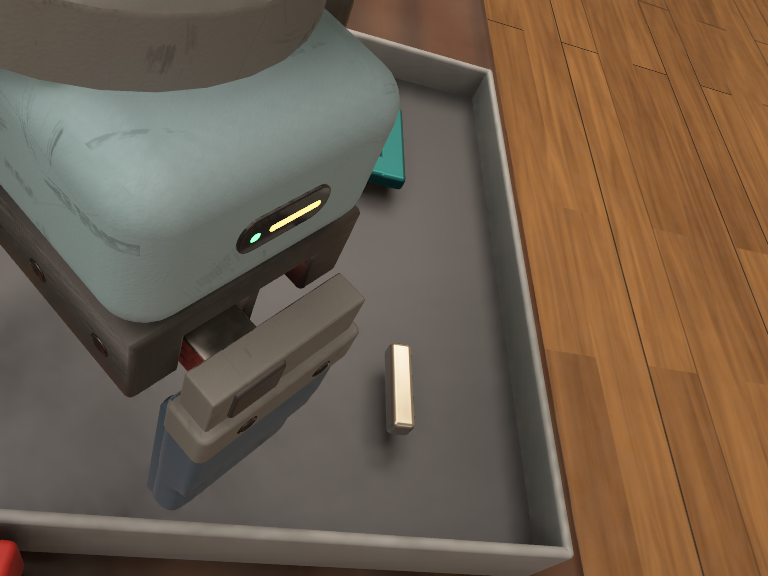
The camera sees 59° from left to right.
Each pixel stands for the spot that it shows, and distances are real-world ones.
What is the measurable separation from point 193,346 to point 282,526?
5.04 inches

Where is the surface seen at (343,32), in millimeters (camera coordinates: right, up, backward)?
(-6, 41, -107)

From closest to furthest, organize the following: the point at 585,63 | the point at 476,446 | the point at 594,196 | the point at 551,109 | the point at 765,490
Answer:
the point at 476,446
the point at 765,490
the point at 594,196
the point at 551,109
the point at 585,63

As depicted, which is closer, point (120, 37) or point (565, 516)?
point (120, 37)

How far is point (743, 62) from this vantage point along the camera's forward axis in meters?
2.400

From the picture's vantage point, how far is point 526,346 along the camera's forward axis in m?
0.282

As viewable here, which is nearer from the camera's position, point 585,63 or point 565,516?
point 565,516

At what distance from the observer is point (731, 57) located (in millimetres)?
2389

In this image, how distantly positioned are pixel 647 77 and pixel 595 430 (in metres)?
1.304

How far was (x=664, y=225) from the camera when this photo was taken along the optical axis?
1.725 m

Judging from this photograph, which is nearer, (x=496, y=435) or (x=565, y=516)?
(x=565, y=516)

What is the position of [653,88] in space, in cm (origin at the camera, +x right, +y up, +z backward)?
(83.2, 61.6, -208.6)

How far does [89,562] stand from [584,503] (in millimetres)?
1125

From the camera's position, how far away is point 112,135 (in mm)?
82

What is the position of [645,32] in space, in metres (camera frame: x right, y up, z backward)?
(0.879, 0.859, -2.272)

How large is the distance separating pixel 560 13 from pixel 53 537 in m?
2.265

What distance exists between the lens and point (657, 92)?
2081 millimetres

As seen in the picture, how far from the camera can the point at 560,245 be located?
61.08 inches

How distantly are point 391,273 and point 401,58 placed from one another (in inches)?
5.33

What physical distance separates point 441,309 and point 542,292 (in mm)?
1195

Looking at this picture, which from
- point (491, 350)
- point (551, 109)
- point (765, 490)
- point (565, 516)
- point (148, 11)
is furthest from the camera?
point (551, 109)

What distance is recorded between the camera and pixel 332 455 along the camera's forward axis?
0.803 feet

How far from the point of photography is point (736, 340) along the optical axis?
1577mm
